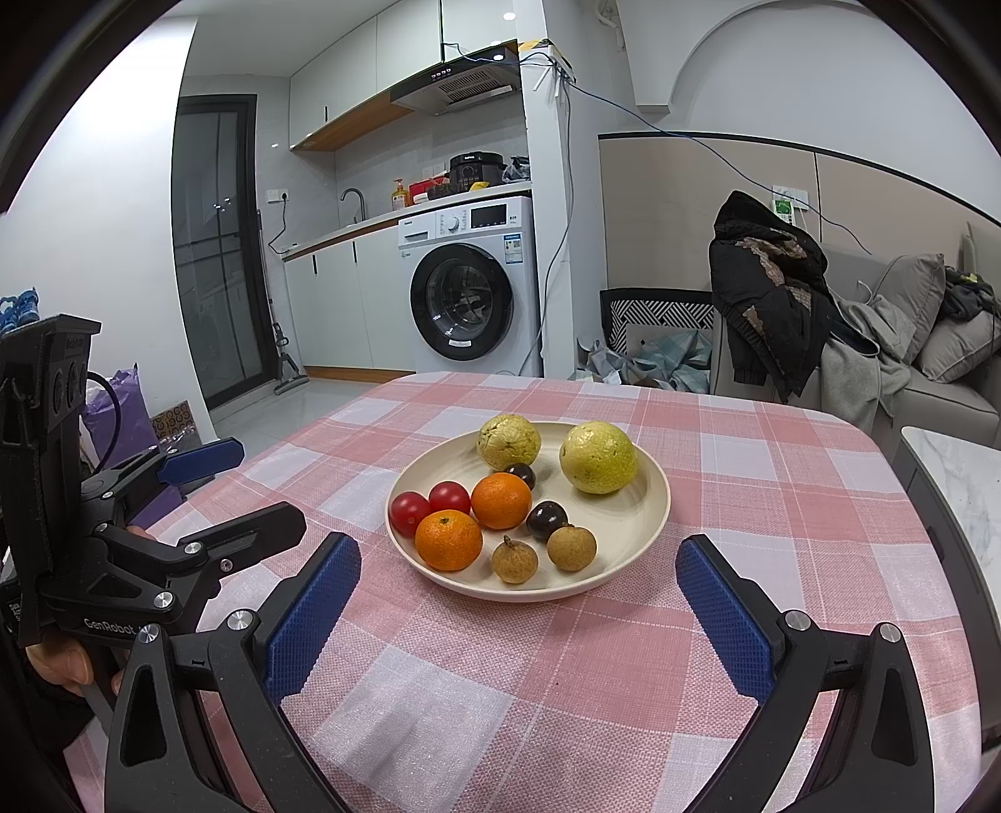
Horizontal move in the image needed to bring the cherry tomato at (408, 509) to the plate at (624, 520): right.
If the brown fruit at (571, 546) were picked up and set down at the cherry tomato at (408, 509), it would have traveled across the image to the left.
